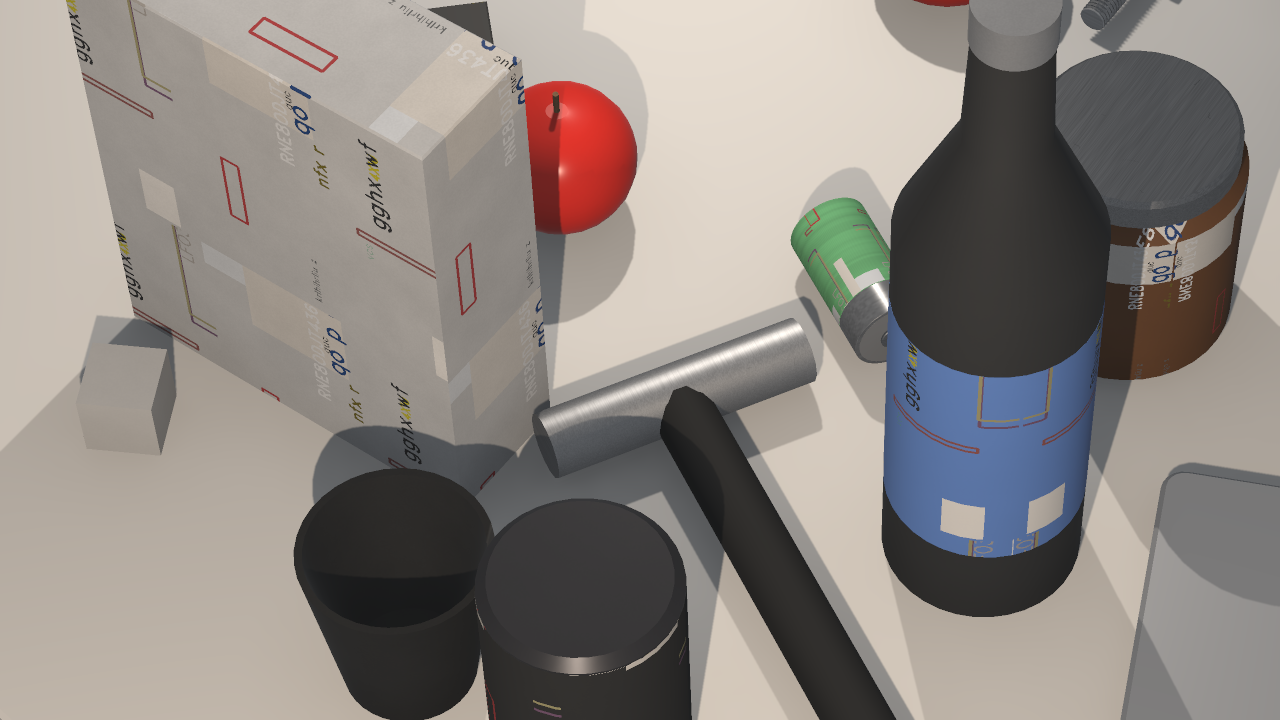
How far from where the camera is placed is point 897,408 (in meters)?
1.42

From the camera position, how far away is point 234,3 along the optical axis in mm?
1400

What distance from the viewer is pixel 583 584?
1.36 m

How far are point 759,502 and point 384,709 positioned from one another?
0.533 ft

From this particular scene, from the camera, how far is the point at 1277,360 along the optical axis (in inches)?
61.12

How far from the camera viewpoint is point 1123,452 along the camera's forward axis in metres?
1.53

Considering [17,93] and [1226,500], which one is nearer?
[1226,500]

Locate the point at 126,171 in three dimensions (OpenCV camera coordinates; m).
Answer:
(-0.196, -0.072, 1.499)

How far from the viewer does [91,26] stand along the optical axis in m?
1.44

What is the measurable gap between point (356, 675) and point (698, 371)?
0.621 ft

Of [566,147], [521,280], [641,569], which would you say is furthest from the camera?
[566,147]

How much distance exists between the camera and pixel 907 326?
4.497 feet

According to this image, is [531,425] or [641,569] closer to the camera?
[641,569]

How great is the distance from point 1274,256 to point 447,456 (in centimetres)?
35.0

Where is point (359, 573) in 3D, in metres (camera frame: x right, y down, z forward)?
(-0.105, 0.080, 1.466)

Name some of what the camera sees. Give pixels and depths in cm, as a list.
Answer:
- box (330, 212): 142.0 cm
- bottle (994, 335): 134.5 cm

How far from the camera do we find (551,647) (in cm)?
135.0

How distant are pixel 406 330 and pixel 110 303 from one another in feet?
0.63
